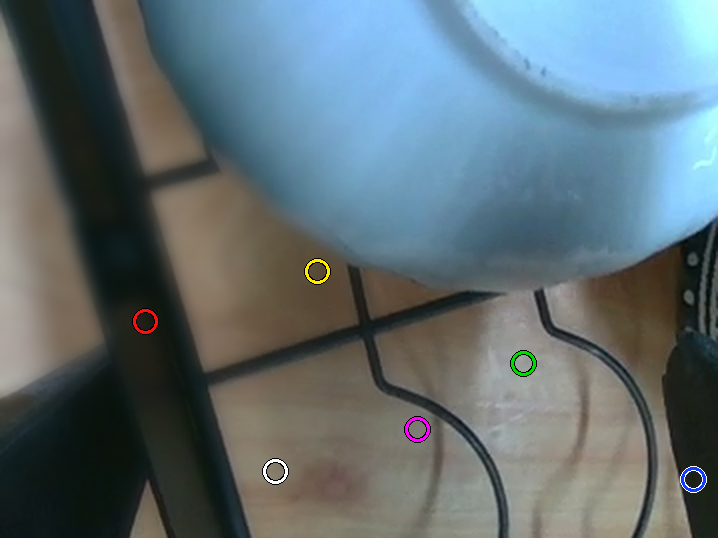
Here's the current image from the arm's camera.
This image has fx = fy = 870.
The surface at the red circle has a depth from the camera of 144 millimeters.
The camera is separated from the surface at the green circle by 195 millimeters.
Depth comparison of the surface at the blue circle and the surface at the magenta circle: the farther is the surface at the magenta circle.
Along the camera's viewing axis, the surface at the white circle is 192 millimeters out.
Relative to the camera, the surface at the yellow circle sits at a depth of 184 millimeters.
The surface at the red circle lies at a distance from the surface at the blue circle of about 91 millimeters.
